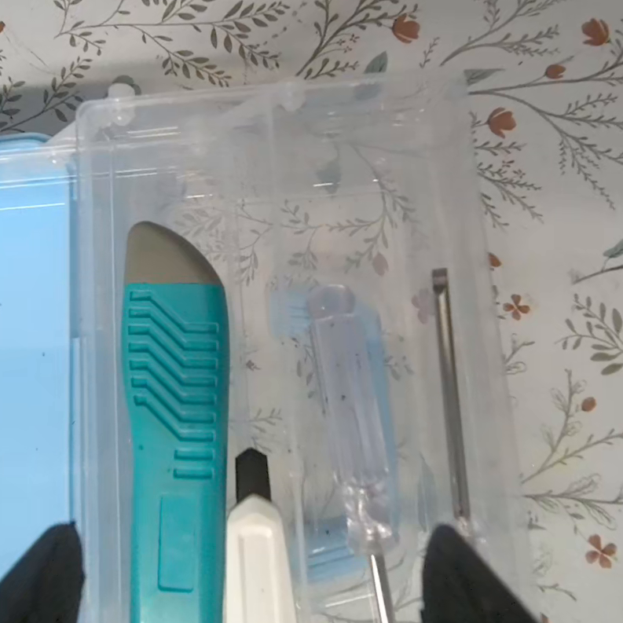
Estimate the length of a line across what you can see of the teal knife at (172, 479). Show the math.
Physical size ≈ 2.7 cm
Edge pixels: (133, 479), (225, 479)
Apparent size = 225 − 133 = 92 px
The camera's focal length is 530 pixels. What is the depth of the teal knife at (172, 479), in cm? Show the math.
Distance from the camera = focal length × physical size ÷ apparent size = 530 × 2.7 ÷ 92 = 15.6 cm
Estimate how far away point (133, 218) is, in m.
0.175
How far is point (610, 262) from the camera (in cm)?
27.8
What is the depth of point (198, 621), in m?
0.152
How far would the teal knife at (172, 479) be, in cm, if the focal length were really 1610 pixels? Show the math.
Distance from the camera = focal length × physical size ÷ apparent size = 1610 × 2.7 ÷ 92 = 47.2 cm
